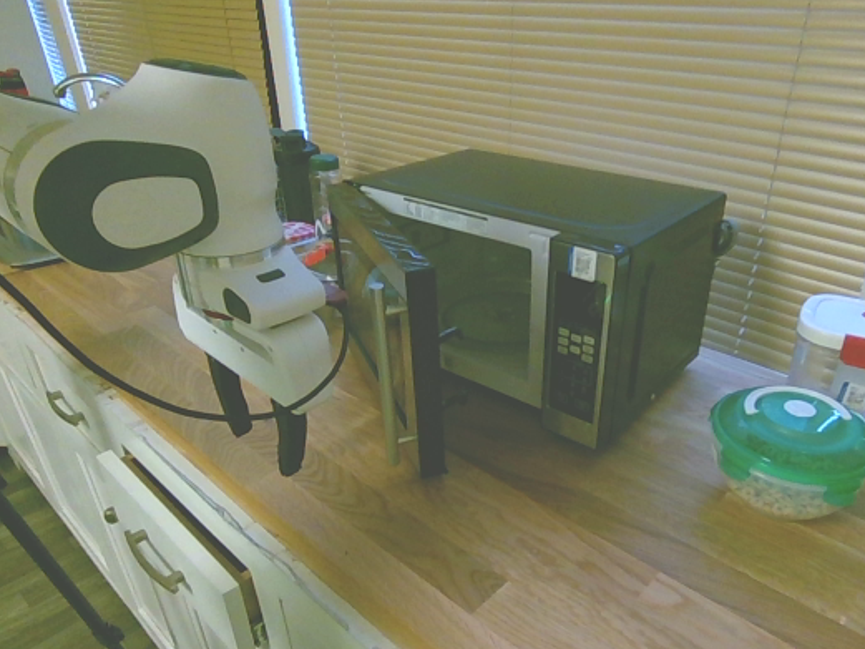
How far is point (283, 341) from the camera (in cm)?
49.5
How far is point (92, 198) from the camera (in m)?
0.394
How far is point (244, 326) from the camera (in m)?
0.507
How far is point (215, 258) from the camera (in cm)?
49.2
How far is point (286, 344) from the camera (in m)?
0.496
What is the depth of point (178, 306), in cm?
60.7
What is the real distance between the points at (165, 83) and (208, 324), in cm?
21.3
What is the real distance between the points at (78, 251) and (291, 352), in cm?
15.2
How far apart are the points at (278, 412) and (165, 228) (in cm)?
18.9
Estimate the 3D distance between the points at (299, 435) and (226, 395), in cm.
9.6
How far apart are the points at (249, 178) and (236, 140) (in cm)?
2.8
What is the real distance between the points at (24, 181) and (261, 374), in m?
0.208
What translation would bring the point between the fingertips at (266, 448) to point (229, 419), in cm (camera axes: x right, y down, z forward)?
-3.8, -2.9, 0.6
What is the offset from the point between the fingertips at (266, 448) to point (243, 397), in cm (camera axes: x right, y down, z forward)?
-2.5, -5.0, 0.5
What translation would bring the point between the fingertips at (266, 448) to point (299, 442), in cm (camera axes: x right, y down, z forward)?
4.5, -1.1, -4.3
